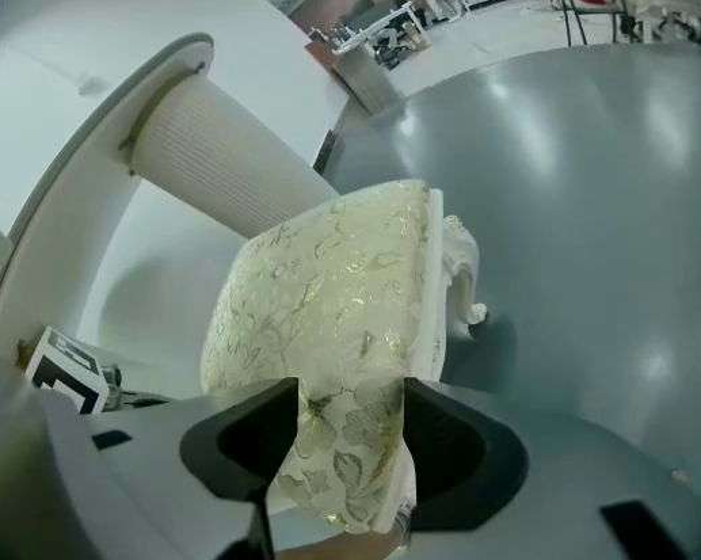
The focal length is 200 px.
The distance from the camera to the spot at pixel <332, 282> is 5.3 in.
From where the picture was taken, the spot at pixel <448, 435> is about 2.7 in away.
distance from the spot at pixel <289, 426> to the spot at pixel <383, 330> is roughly 2.8 in
